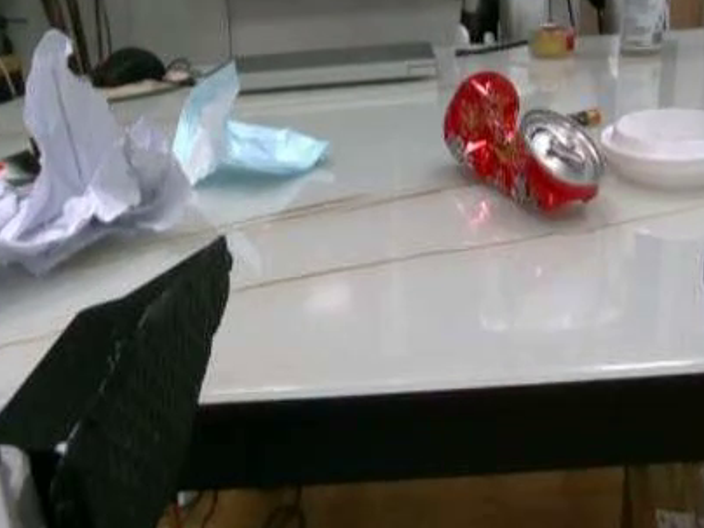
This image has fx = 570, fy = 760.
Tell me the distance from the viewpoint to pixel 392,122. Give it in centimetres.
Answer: 53.6
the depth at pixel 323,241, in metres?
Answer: 0.333
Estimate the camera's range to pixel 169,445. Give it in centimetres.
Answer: 9.5
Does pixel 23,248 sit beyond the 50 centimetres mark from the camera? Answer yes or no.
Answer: no
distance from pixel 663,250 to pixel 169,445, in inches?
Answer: 10.5
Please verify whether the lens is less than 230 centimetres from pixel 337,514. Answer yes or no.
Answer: yes
